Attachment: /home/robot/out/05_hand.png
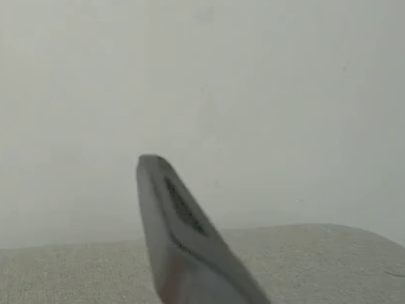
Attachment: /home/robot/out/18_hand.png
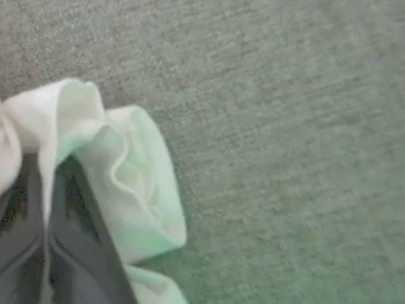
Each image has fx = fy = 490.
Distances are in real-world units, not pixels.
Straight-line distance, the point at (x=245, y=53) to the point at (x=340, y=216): 3.4 centimeters.
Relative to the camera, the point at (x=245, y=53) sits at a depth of 10.1 centimeters.
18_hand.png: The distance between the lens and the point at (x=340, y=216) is 9.9 centimeters.
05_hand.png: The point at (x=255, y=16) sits 57.7 centimeters from the camera.
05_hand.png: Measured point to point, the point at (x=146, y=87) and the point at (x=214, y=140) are 10.8 centimeters apart.
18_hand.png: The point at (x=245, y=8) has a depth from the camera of 10.3 centimeters.
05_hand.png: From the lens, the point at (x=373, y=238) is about 56.3 centimeters away.
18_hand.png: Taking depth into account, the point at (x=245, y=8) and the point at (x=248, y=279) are 5.2 centimeters apart.
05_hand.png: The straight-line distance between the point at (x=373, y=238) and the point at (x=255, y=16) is 25.7 centimeters.
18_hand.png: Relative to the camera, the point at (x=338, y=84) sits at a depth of 10.1 centimeters.
